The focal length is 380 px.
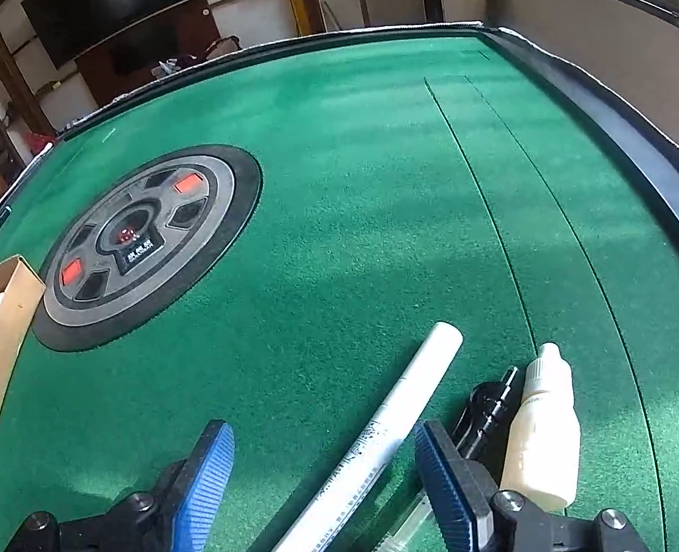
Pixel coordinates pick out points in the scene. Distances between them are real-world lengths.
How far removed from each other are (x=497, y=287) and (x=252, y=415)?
12.9cm

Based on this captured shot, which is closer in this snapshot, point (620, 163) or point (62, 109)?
point (620, 163)

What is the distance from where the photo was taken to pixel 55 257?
282mm

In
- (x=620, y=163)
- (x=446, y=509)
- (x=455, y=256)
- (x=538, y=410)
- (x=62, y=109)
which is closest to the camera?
(x=446, y=509)

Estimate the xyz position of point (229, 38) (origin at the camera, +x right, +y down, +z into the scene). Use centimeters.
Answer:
(-66.0, -153.5, 195.7)

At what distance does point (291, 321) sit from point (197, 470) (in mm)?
103

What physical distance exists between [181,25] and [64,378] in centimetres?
251.4

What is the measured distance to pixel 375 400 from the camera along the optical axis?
5.76 inches

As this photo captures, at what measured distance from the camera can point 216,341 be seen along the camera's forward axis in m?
0.181

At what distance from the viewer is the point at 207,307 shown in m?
0.198

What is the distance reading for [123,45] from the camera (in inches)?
73.53

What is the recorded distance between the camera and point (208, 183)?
0.287 m

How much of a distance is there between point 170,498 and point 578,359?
16.3cm

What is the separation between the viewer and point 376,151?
272mm

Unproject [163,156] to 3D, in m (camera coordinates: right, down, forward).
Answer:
(-0.183, -0.132, 0.354)

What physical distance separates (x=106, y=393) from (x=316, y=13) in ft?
7.667

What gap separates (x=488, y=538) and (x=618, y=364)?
4.78 inches

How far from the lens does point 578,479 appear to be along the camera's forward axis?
10.6 cm

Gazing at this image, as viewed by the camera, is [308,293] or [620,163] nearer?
[308,293]

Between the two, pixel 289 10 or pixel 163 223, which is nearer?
pixel 163 223

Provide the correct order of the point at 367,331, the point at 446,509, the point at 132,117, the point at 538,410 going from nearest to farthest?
the point at 446,509
the point at 538,410
the point at 367,331
the point at 132,117

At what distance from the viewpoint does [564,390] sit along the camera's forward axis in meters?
0.109

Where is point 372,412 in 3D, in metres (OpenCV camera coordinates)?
(0.013, 0.054, 0.143)
